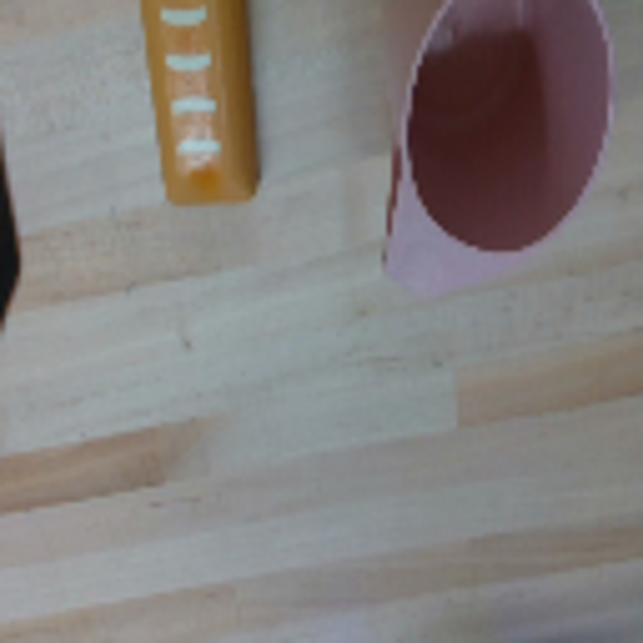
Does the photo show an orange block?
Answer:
yes
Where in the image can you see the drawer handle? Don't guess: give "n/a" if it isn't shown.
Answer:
n/a
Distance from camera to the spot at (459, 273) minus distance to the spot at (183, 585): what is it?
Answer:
-18.4 cm
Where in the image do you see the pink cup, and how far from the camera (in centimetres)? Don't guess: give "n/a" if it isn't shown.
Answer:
(504, 138), 30.8 cm
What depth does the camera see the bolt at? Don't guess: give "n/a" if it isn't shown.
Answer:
n/a
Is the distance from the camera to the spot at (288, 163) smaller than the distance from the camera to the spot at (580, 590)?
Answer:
yes
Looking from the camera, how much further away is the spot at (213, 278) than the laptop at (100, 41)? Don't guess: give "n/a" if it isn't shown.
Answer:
n/a
